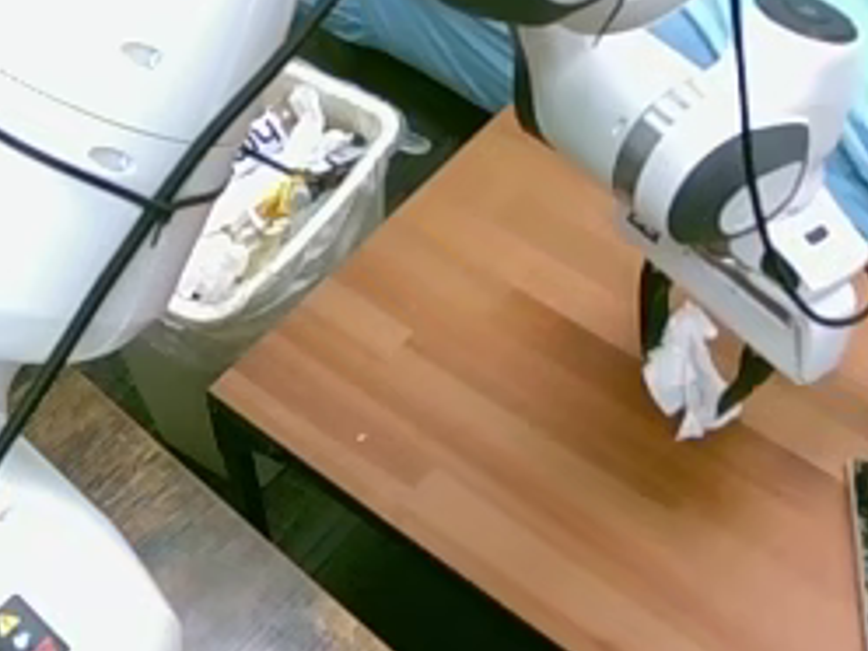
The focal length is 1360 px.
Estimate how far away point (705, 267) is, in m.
0.969
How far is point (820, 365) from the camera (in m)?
0.914
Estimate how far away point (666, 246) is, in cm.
99.6
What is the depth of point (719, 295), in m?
0.966
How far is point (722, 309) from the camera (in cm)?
96.8
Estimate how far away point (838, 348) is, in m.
0.916
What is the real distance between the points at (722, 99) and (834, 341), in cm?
21.5
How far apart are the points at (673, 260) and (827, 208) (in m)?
0.127
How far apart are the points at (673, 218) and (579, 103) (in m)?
0.092
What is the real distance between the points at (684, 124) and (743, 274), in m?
0.192
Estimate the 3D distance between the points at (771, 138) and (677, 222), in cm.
7.3
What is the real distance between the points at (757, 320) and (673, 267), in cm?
8.0
